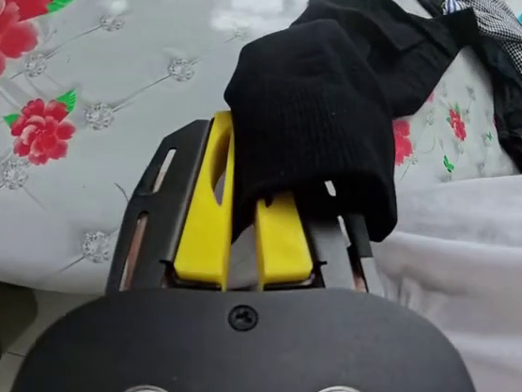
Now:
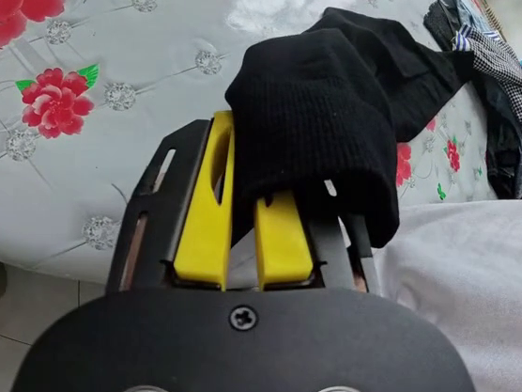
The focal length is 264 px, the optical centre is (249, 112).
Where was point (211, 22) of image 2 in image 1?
[180, 28]
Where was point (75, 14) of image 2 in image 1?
[49, 45]
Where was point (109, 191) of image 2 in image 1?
[99, 206]
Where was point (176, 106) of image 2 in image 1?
[153, 117]
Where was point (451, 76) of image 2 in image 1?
[448, 41]
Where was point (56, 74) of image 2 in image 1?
[38, 105]
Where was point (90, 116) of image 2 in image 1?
[73, 139]
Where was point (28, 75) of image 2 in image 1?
[14, 109]
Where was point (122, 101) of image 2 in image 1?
[101, 121]
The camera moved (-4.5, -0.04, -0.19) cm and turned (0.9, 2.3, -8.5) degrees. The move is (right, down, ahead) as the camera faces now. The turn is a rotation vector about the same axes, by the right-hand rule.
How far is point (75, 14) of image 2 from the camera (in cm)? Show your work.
In image 1: (49, 45)
Lens distortion: too large to triangulate
Depth by eye ≈ 29.8 cm
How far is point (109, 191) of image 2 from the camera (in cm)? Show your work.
In image 1: (99, 206)
Lens distortion: too large to triangulate
Depth by eye ≈ 25.2 cm
